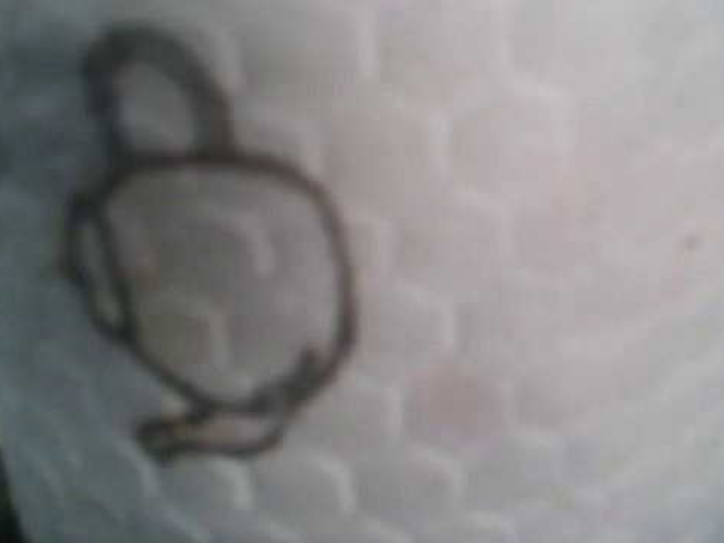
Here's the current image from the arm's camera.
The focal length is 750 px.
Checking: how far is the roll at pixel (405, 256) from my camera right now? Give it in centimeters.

5.3 cm

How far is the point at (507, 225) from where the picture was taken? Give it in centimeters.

5.2 cm

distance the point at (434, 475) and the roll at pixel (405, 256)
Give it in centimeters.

1.8 cm

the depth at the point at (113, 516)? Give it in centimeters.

6.5 cm

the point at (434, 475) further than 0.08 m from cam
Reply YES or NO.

NO

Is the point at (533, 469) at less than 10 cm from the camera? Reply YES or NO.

YES

